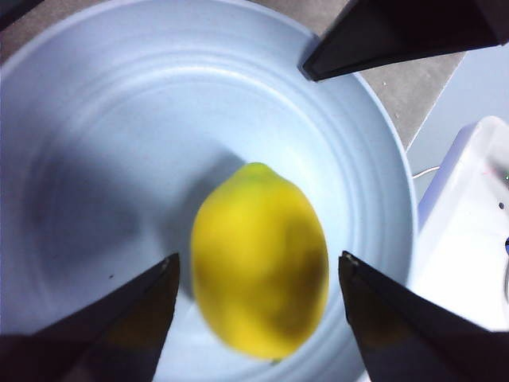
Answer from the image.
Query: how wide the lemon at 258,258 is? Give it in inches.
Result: 2.2 in
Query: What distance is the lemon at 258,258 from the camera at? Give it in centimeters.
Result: 13.4 cm
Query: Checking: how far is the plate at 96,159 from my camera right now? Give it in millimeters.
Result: 189 mm
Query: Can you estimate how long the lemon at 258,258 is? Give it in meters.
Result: 0.083 m
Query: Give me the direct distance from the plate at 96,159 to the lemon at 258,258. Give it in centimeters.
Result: 10.9 cm
